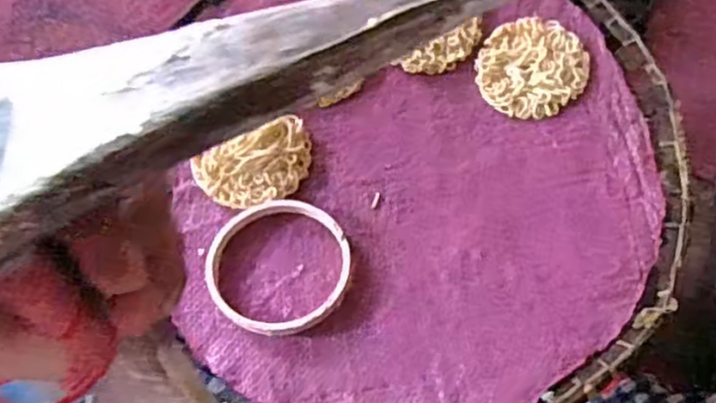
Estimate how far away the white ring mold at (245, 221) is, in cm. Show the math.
Endpoints: (203, 267), (353, 267)
Real size ≈ 9.5 cm
Apparent size = 353 - 203 = 150 px
Focal length ≈ 690 px
Depth = focal length · real size / apparent size = 690 · 9.5 / 150 = 43.7 cm
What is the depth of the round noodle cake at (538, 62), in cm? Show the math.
Endpoints: (474, 68), (590, 68)
Real size ≈ 8.2 cm
Apparent size = 590 - 474 = 116 px
Depth = focal length · real size / apparent size = 690 · 8.2 / 116 = 48.8 cm
